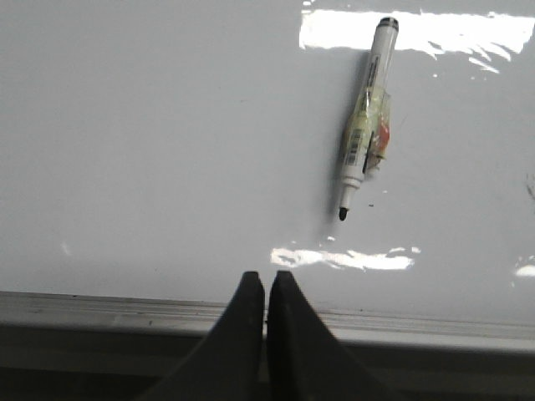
[request] Gripper vs the white marker in the camera picture: move up or move down to point straight at it?
[reply] Up.
[request] How much more must the gripper move forward for its fingers to be level with the white marker? I need it in centimeters.
[reply] 15.6 centimetres.
[request] Compared with the jaws, is the white marker on the left or the right?
[reply] Right.
